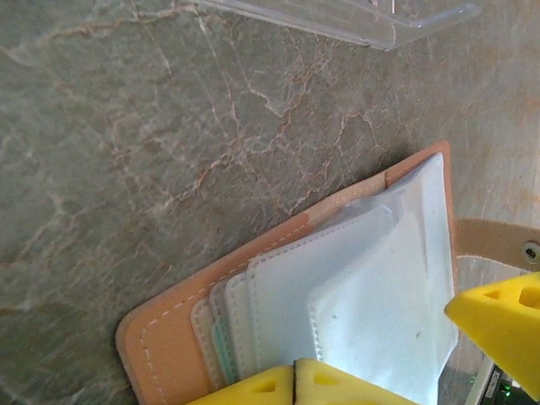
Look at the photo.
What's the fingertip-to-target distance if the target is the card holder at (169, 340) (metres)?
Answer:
It measures 0.034 meters.
